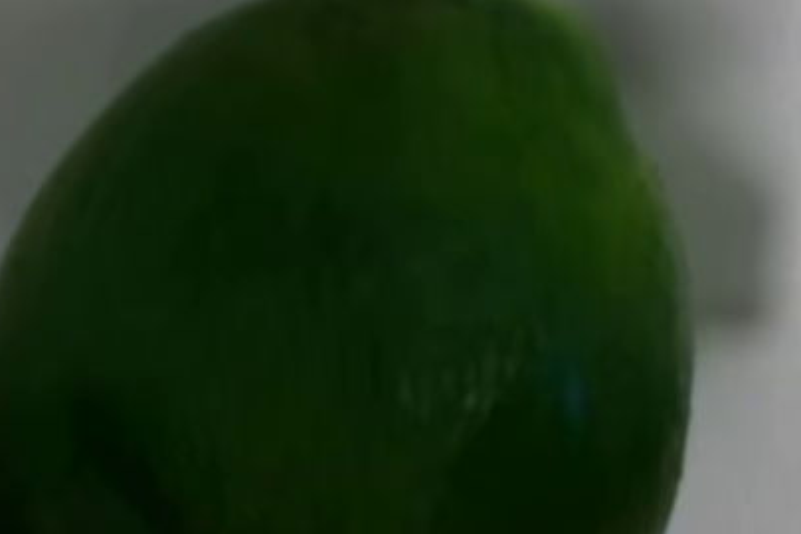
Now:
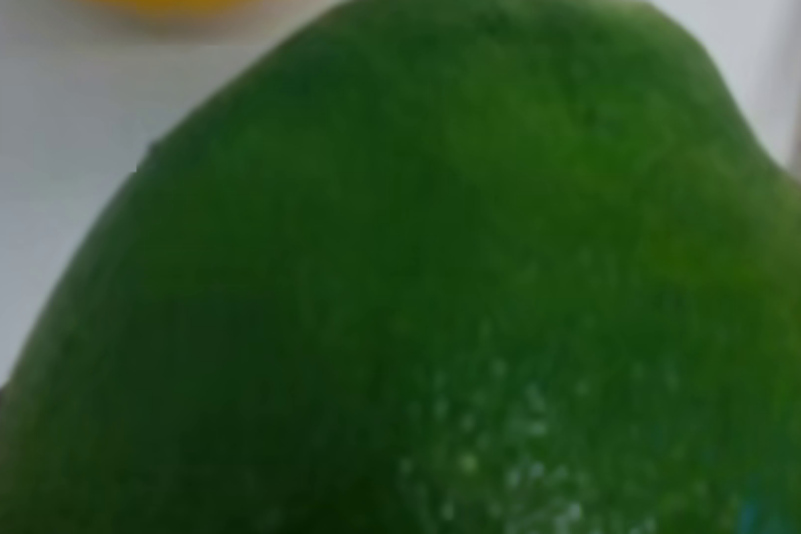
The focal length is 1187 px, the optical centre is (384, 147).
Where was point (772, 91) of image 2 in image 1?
out of view
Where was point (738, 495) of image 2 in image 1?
on the gripper
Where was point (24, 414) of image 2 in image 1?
on the gripper
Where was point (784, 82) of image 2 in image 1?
out of view
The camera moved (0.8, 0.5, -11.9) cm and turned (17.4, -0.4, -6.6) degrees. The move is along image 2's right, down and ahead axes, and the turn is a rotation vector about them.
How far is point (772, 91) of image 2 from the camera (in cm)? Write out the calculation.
Same point in image 1: out of view, so can't triangulate
Depth ≈ 23.7 cm
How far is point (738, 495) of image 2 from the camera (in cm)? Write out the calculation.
Same point in image 1: it moves with the camera, so can't triangulate
Depth ≈ 6.8 cm
